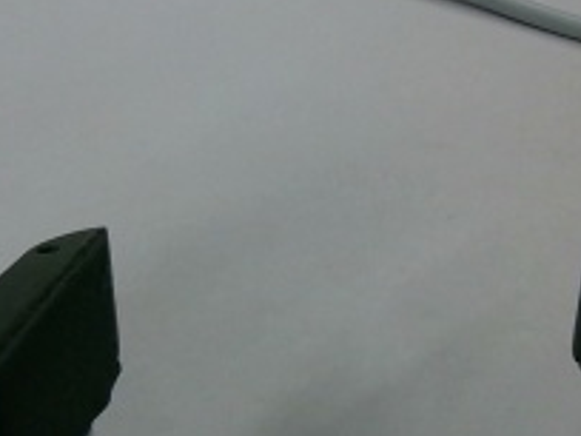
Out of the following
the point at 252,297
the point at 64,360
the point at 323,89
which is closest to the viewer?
the point at 64,360

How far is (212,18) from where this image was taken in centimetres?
23.0

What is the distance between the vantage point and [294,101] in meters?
0.202

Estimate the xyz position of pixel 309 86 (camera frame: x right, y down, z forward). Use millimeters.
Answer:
(6, -43, 206)

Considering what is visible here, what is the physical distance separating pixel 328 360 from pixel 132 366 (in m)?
0.048

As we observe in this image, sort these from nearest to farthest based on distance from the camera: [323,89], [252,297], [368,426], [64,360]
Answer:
[64,360] → [368,426] → [252,297] → [323,89]

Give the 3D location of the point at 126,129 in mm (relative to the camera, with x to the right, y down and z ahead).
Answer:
(-52, -28, 198)

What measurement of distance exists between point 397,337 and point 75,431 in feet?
0.294

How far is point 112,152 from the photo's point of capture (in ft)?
0.632

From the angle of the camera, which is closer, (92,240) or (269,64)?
(92,240)

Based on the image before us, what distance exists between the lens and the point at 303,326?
0.156 metres

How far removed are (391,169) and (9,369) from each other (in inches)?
5.35

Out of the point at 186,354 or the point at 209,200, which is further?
the point at 209,200

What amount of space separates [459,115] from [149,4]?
12.5 centimetres

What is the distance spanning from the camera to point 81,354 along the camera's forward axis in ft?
0.271

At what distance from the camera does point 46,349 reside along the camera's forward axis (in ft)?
0.241

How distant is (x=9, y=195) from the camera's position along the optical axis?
7.26 inches

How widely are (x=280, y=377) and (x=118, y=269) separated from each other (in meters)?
0.054

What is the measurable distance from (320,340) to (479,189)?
0.066m

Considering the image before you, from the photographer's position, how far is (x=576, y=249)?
0.538 ft

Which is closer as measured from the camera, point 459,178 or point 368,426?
point 368,426

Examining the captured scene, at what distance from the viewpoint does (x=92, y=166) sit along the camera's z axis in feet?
0.622

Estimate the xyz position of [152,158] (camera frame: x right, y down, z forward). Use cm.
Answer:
(-4.2, -1.8, 19.0)
